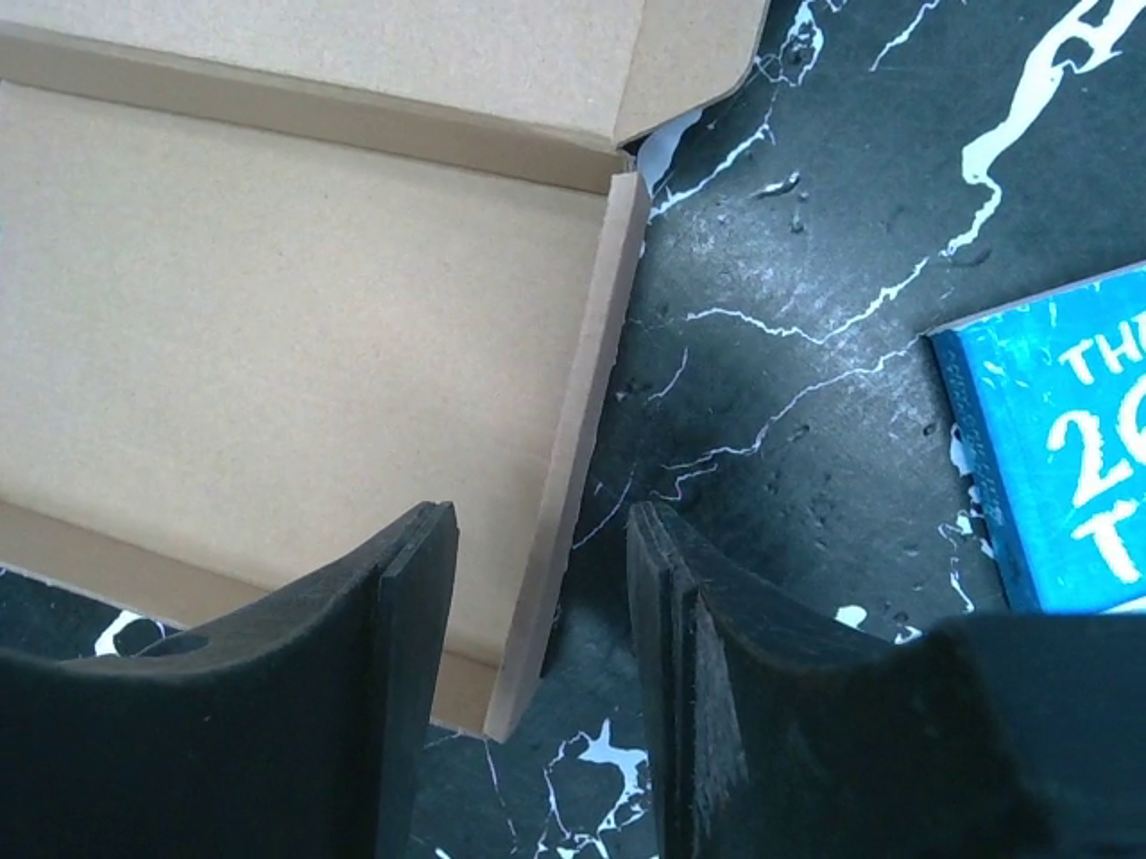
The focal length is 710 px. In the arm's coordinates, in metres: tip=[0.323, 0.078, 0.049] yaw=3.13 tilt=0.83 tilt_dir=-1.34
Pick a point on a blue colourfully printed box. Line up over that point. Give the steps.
Blue colourfully printed box: pixel (1044, 371)
Where the gripper would land: (545, 509)
Gap right in the image ≈ 0.101 m
Gap up in the image ≈ 0.031 m
Image right, in the arm's axes = (cos(yaw), sin(yaw)) = (cos(3.13), sin(3.13)) = (-1.000, 0.012)
Image up, in the arm's axes = (-sin(yaw), cos(yaw)) = (-0.012, -1.000)
Move = gap right × image right + gap up × image up = 0.101 × (-1.000, 0.012) + 0.031 × (-0.012, -1.000) = (-0.101, -0.030) m
Target = tip + move = (0.323, 0.078) + (-0.101, -0.030) = (0.222, 0.048) m
Distance to move = √((-0.101)² + (-0.030)²) = 0.105 m
Lined up already (within 0.02 m)? 0.105 ≥ 0.02, so no
